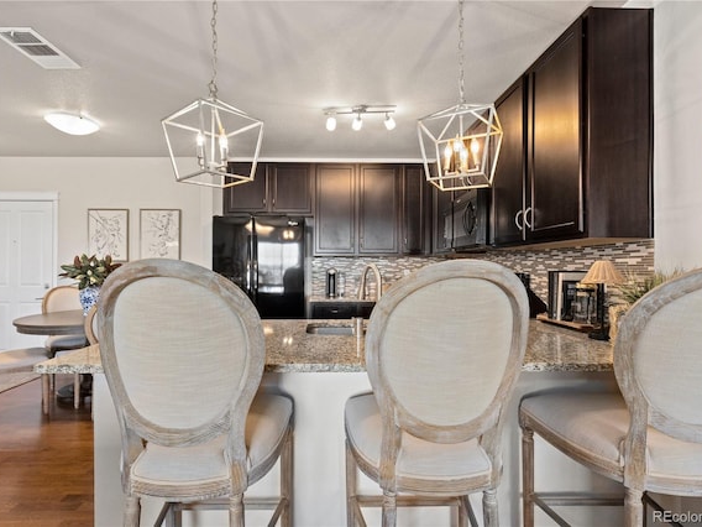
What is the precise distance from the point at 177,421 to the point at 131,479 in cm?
21

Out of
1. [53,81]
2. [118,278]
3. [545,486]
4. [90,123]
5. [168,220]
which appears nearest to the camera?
[118,278]

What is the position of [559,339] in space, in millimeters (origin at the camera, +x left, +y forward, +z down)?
(-855, 1687, 313)

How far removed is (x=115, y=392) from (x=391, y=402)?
70 cm

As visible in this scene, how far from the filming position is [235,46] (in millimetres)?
2107

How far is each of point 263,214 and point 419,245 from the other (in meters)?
1.69

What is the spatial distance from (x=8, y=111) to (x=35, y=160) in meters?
1.60

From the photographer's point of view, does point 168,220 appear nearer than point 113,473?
No

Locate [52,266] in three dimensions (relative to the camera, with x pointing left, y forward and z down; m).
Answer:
(3.38, 4.43, 0.03)

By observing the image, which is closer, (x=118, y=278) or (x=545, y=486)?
(x=118, y=278)

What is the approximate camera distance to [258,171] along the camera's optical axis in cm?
421

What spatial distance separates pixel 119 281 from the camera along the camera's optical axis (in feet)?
2.99

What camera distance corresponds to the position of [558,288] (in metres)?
2.26

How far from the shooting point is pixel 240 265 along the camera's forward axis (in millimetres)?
3828

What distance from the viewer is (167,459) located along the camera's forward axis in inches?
40.5

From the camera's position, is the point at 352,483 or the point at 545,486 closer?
the point at 352,483

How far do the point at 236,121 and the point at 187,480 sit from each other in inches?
112

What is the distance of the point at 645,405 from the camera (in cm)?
103

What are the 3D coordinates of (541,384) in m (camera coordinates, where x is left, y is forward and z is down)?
(-0.73, 1.57, 0.46)

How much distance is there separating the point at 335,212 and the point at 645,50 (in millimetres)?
2896

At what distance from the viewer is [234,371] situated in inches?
39.2

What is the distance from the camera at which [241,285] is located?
12.6ft

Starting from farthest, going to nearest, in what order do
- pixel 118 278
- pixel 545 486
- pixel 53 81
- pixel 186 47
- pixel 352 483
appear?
pixel 53 81 → pixel 186 47 → pixel 545 486 → pixel 352 483 → pixel 118 278
